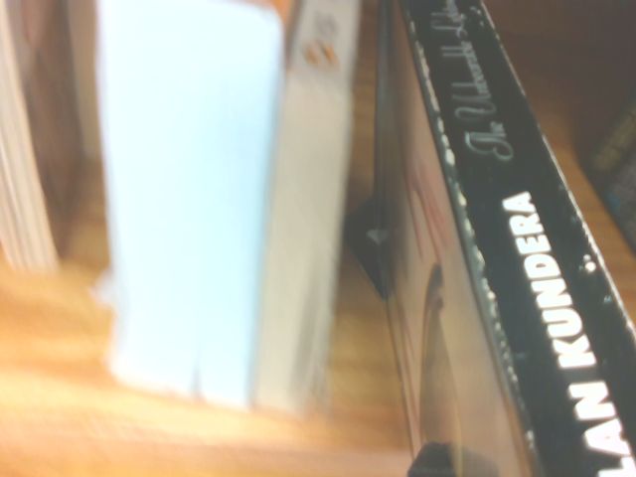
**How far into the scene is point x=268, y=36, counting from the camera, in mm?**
121 millimetres.

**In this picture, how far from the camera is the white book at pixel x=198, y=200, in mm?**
I'd say 148 millimetres.

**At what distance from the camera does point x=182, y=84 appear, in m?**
Its depth is about 0.128 metres.

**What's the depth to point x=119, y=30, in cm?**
I'd estimate 12.1 centimetres.

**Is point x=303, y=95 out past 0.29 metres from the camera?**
No.

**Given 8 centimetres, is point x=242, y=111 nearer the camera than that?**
No.

